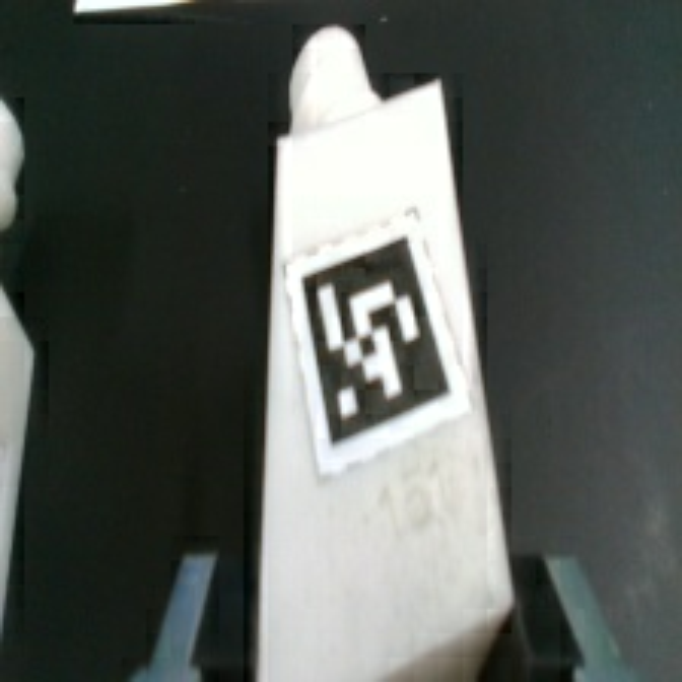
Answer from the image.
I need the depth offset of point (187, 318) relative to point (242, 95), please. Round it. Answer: -0.03 m
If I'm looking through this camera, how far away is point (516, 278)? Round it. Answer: 0.13 m
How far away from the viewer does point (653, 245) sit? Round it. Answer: 0.13 m
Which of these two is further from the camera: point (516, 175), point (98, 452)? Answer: Point (516, 175)
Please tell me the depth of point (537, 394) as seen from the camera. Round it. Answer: 0.12 m
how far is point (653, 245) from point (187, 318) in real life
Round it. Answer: 0.13 m
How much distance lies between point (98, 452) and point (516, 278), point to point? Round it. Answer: 0.11 m
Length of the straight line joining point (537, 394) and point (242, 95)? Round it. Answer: 0.11 m
